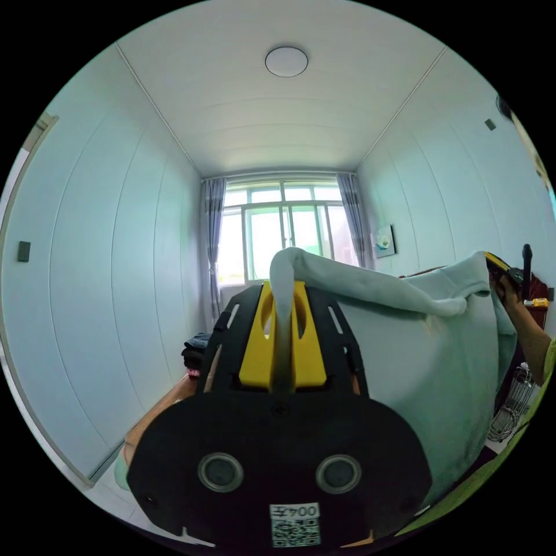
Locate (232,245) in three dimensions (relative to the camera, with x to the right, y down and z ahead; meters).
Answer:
(-1.038, -0.823, 3.461)

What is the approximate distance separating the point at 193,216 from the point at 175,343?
2.432 metres

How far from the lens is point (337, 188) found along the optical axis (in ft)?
11.939

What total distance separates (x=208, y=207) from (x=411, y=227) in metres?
4.023

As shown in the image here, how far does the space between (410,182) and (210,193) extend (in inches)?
157.72

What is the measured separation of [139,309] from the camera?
4.854 feet

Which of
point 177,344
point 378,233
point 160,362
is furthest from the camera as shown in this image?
point 378,233

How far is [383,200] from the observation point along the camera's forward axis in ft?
8.795

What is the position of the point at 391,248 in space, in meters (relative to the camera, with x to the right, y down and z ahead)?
(2.191, -0.660, 2.706)

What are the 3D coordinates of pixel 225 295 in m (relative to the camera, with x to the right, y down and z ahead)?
(-1.174, 0.267, 3.393)

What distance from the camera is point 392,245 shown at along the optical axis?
2675mm

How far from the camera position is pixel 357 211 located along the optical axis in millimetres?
3451

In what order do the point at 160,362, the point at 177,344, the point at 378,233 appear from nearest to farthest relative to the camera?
the point at 160,362 → the point at 177,344 → the point at 378,233

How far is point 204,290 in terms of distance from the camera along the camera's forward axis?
10.698 ft

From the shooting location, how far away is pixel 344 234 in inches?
143.07

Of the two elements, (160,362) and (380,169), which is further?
(380,169)

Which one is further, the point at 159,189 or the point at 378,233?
the point at 378,233

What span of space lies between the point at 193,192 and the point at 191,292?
6.849 ft

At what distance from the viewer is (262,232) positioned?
11.587 ft

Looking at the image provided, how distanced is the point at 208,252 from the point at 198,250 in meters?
0.205

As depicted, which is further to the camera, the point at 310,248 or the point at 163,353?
the point at 310,248

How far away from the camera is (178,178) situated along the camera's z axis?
7.336ft

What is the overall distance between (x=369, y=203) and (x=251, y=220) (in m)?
2.773
